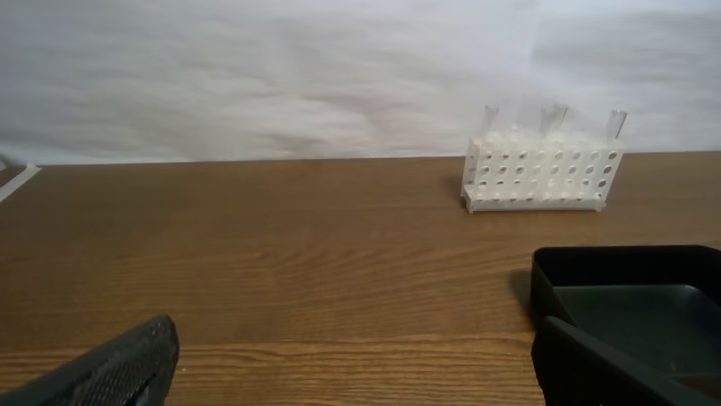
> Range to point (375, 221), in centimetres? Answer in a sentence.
The camera sees point (375, 221) at a depth of 46.3 cm.
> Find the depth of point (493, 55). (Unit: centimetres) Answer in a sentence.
In camera coordinates, point (493, 55) has a depth of 55.7 cm.
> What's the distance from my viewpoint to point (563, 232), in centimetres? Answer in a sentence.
Point (563, 232) sits 43.8 cm from the camera.
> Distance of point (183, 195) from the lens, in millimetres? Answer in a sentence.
The depth of point (183, 195) is 527 mm.
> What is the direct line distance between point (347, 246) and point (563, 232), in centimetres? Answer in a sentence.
Point (347, 246) and point (563, 232) are 26.2 cm apart.
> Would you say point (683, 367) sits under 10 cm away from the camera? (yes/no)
no
